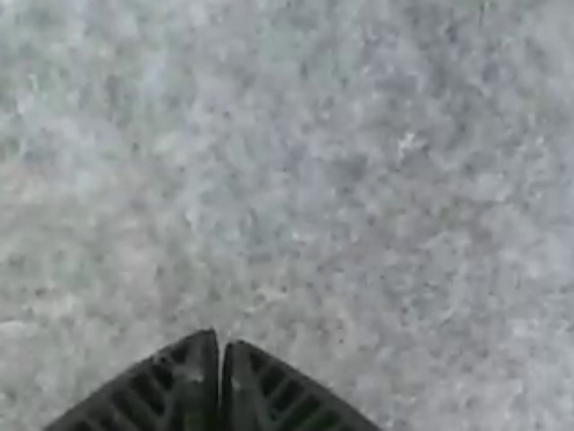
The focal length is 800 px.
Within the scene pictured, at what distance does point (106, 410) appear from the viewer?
4.16 inches

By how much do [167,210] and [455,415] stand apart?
6.1 centimetres

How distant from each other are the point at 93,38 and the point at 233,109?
0.078 feet

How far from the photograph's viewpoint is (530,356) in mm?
142

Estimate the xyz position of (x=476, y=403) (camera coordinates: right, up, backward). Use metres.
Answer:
(0.033, -0.033, -0.140)

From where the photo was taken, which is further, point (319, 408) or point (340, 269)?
point (340, 269)

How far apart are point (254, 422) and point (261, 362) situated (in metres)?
0.011

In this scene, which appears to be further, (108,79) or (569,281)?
(569,281)

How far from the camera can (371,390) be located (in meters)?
0.135

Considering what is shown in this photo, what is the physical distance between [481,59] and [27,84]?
7.4cm

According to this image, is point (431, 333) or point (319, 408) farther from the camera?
point (431, 333)

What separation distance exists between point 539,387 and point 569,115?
4.8cm

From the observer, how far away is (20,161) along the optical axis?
0.396 feet

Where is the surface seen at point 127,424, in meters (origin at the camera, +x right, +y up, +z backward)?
(-0.021, -0.027, -0.104)

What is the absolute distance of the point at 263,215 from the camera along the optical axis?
0.426ft

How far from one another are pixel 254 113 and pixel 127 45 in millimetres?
22

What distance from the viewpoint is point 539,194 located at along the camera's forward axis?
0.465 feet

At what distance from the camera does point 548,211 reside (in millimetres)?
142

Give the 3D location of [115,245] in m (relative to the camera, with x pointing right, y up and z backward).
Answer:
(-0.027, -0.005, -0.124)

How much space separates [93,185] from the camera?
0.123m

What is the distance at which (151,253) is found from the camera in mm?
126
